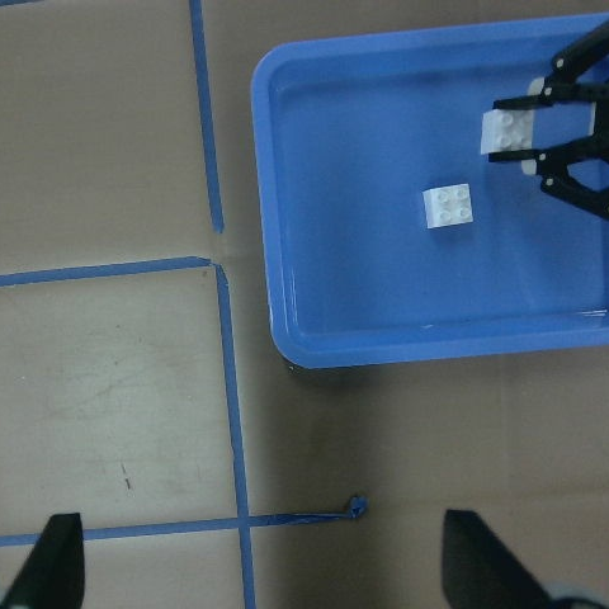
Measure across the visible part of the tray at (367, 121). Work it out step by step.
Physical span ≈ 26.2 cm
Edges: (428, 31), (456, 356)
Span in the image = √((456 - 428)² + (356 - 31)²) = 326 px
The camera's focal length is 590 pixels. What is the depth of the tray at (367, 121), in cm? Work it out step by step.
Depth = focal length × physical span / span in the image = 590 × 26.2 / 326 = 47.4 cm
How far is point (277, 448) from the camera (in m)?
0.531
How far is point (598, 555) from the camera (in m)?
0.530
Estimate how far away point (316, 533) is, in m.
0.536
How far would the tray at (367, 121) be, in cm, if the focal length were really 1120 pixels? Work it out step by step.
Depth = focal length × physical span / span in the image = 1120 × 26.2 / 326 = 90.0 cm
